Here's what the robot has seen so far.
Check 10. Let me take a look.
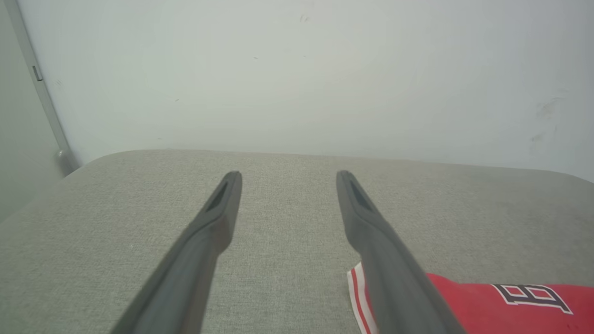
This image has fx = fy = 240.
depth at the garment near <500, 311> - 8 inches
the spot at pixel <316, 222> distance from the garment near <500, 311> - 8 inches
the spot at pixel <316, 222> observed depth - 12 inches
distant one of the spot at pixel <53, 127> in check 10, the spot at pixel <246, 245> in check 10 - The spot at pixel <53, 127> in check 10
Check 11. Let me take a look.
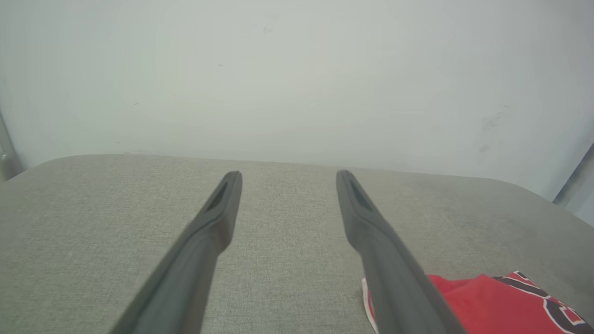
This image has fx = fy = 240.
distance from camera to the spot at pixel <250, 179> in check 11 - 16 inches
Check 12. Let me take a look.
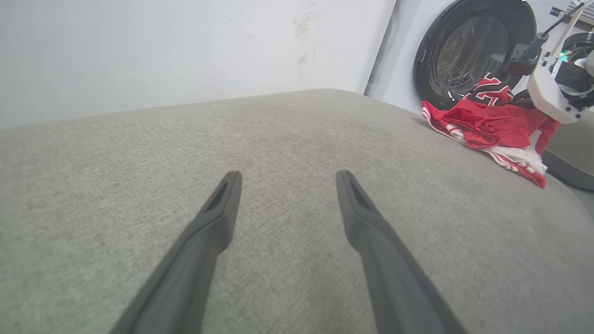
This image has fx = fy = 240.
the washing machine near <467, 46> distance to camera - 32 inches
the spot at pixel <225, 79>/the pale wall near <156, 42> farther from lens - The spot at pixel <225, 79>
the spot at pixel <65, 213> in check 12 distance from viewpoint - 5 inches
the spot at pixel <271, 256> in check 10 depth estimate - 10 inches
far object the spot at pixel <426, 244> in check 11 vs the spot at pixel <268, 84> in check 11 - The spot at pixel <268, 84> in check 11
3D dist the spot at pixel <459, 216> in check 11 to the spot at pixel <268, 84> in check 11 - 20 inches
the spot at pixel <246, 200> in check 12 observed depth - 6 inches
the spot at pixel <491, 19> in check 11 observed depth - 24 inches
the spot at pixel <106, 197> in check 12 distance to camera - 5 inches
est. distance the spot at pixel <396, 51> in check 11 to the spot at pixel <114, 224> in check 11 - 27 inches
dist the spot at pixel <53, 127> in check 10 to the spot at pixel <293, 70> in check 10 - 26 inches
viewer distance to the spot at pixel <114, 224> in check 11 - 11 inches
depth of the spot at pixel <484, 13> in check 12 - 29 inches
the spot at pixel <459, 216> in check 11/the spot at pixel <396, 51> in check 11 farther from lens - The spot at pixel <396, 51> in check 11
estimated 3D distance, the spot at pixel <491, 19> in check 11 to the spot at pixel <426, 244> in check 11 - 26 inches
